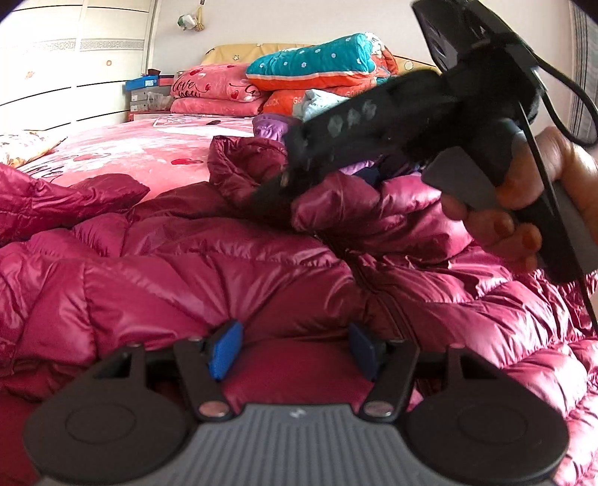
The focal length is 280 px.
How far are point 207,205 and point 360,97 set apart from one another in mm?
145

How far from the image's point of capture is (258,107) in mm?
1249

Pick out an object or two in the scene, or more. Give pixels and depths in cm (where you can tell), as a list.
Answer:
- crimson puffer jacket (187,269)
- pink heart-print bedspread (157,150): 48.2 cm

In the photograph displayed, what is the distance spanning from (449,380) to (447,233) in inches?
5.77

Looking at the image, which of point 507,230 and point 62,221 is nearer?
point 507,230

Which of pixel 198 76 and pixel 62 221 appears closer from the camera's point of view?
pixel 62 221

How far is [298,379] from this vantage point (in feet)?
0.36

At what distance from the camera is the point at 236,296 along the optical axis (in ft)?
0.47

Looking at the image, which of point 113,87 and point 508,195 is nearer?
point 508,195

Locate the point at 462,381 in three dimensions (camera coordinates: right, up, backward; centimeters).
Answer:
(4.7, -3.4, -6.4)

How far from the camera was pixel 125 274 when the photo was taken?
4.61 inches

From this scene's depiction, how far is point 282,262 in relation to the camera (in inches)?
6.50

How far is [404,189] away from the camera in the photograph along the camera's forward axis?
0.567ft

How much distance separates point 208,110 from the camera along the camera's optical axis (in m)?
1.30

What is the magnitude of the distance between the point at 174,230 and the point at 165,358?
0.12 metres

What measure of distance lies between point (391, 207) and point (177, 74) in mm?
2456

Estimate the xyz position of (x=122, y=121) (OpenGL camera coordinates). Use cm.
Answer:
(-152.5, 122.6, -184.8)

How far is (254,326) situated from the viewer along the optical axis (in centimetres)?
13.9
